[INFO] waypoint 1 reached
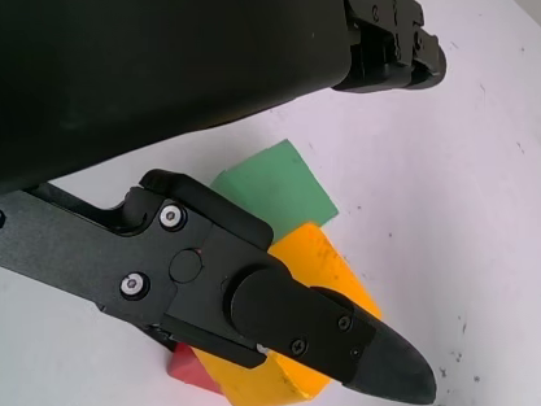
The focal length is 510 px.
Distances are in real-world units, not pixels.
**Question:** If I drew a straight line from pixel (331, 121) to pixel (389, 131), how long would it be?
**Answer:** ~56 millimetres

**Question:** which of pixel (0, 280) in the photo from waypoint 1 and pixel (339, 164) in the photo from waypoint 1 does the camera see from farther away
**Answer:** The more distant is pixel (339, 164) in the photo from waypoint 1.

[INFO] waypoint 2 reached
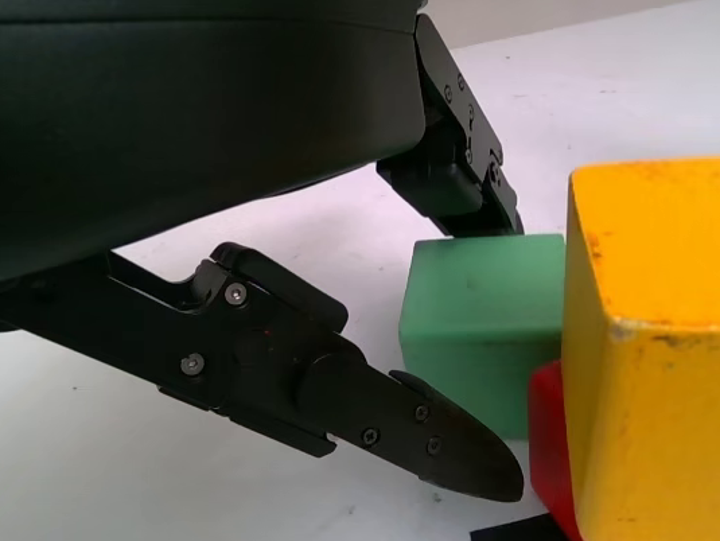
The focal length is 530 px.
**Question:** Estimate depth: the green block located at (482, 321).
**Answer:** 147 millimetres from the camera.

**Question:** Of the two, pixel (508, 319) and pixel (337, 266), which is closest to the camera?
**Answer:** Pixel (508, 319) is closer.

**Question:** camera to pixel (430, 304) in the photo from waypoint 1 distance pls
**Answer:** Somewhere near 346 millimetres.

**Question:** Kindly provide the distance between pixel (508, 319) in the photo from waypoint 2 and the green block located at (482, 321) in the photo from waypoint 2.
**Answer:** 7 millimetres or so.

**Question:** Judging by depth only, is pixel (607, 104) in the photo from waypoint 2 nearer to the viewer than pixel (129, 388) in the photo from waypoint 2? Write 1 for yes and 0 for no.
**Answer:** 0

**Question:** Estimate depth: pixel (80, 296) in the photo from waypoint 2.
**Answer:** It's 74 millimetres away.

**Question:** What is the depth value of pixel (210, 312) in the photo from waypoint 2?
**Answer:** The depth is 84 millimetres.

